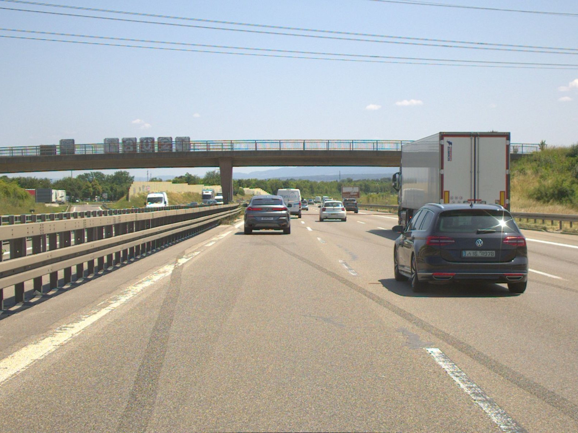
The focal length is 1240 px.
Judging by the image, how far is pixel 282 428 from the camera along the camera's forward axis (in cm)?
812

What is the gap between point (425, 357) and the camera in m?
11.7

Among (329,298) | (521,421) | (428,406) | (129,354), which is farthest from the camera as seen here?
(329,298)

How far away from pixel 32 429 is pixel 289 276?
1511 cm

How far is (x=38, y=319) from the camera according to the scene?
1517 centimetres

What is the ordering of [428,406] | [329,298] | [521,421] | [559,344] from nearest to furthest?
[521,421] < [428,406] < [559,344] < [329,298]

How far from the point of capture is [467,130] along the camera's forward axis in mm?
44133

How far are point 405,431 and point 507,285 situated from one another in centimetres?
979

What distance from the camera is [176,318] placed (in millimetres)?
15251

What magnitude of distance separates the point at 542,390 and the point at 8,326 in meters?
6.98

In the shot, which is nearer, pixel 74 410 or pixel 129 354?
pixel 74 410

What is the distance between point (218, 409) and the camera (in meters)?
8.81

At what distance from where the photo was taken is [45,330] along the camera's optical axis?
1373 cm

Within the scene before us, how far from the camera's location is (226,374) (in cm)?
1054

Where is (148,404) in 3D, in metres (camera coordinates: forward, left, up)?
(9.07, 1.03, -1.37)

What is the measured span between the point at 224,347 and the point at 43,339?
2005mm

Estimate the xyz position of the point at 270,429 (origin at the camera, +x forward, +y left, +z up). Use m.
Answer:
(7.91, 0.12, -1.35)

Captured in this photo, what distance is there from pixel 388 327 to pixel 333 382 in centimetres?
431

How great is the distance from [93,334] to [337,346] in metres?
2.75

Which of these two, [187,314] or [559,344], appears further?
[187,314]

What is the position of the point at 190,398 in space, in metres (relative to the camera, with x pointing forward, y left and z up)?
(9.30, 0.74, -1.36)

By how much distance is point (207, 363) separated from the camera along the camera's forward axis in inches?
438

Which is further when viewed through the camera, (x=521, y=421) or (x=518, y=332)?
(x=518, y=332)
